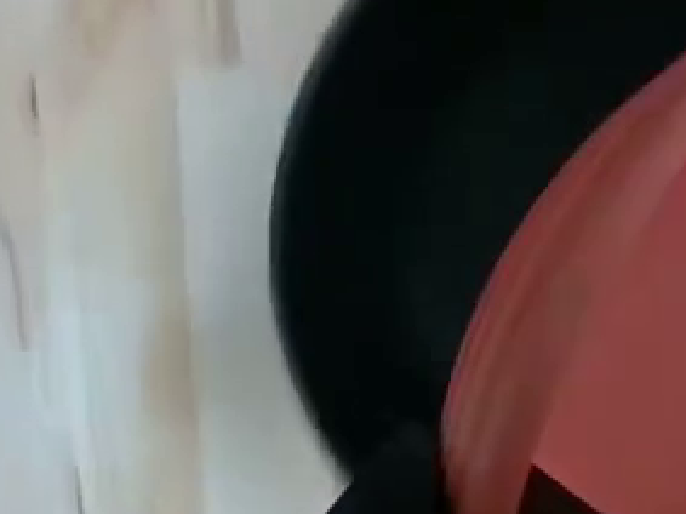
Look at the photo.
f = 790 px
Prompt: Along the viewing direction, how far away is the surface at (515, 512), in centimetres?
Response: Its depth is about 7 cm.

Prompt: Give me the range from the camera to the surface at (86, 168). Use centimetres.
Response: Estimated at 25 cm.

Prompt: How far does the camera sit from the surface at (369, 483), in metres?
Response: The surface at (369, 483) sits about 0.08 m away.

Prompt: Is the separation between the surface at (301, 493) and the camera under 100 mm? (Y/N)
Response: N

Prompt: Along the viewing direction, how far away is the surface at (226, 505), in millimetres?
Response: Its depth is about 255 mm.

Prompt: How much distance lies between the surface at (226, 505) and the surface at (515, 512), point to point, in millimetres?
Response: 197 mm

